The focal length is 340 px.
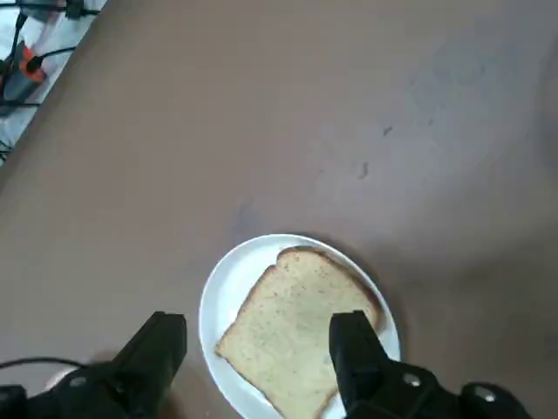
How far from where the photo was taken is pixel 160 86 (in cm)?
35.4

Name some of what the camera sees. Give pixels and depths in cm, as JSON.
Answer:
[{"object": "white plate", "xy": [229, 297], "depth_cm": 32.6}]

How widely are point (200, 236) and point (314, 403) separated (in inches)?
7.30

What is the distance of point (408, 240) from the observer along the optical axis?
0.857ft

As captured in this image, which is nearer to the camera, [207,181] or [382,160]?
[382,160]

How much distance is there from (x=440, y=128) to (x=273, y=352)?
8.91 inches

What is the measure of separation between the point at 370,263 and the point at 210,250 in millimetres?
158

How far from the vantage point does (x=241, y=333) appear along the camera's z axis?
305 mm

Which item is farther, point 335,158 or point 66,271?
point 66,271

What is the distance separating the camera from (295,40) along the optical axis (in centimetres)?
29.0

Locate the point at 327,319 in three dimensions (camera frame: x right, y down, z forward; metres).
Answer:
(0.037, 0.088, 0.276)

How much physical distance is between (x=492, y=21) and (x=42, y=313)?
0.599 meters

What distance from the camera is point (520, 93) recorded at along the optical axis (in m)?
0.226

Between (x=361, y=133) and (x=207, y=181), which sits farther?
(x=207, y=181)

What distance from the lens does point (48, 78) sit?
1.433 ft

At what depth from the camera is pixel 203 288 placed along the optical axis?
1.137ft

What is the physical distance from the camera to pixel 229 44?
317mm

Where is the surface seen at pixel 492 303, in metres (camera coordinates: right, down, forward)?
(0.151, 0.065, 0.240)
